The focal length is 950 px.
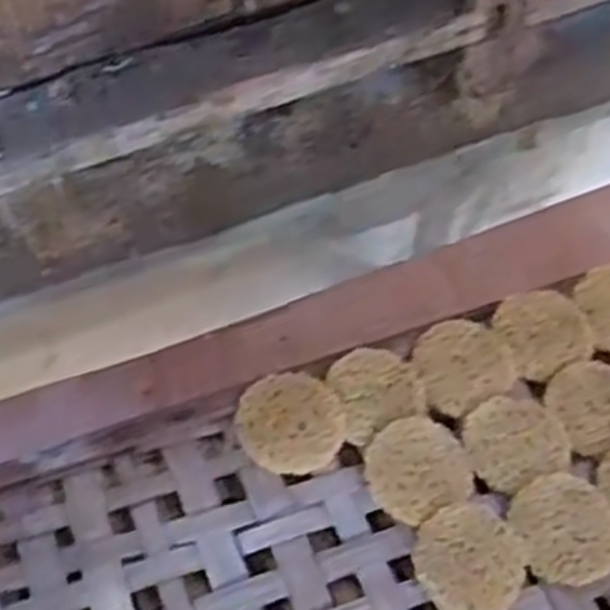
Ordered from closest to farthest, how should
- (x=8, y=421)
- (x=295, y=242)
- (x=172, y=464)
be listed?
(x=172, y=464) < (x=8, y=421) < (x=295, y=242)

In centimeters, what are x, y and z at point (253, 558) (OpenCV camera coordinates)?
(-3.7, 17.9, 67.4)

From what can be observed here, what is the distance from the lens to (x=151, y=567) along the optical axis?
66.3 cm

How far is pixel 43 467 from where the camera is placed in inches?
27.09

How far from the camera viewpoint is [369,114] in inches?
36.17

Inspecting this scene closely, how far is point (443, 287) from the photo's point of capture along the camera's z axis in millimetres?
869

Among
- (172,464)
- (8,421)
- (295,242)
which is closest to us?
(172,464)

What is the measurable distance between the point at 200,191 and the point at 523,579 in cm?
42.2

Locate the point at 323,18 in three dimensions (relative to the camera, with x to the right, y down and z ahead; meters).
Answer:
(0.015, -0.250, 0.833)

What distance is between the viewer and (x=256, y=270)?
905 mm

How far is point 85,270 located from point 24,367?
11.7cm

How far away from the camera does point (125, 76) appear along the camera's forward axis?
31.53 inches

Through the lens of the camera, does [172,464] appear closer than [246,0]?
Yes

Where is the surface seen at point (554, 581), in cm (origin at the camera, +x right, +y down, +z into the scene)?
(16.9, 18.9, 67.1)

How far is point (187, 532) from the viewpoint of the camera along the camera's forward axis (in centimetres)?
67.9

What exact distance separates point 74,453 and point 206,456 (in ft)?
0.32

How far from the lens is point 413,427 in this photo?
2.364ft

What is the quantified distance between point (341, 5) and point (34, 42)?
264 mm

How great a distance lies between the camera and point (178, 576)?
0.66 metres

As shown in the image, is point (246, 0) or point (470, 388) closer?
point (470, 388)

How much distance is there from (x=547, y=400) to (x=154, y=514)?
308 millimetres

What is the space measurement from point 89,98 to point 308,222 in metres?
0.23
